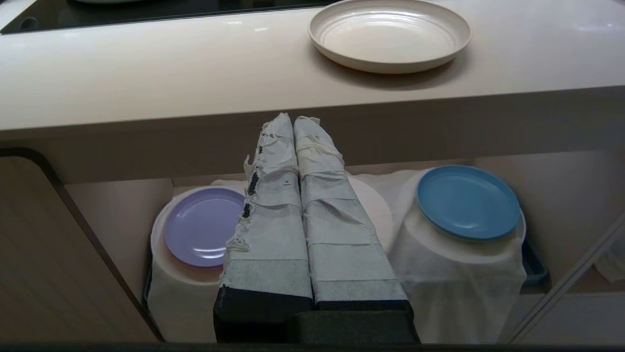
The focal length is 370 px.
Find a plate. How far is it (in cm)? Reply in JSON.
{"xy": [381, 34], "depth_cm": 51.6}
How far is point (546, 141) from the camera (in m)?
0.450
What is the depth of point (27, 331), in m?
0.800
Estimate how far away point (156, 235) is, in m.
0.788
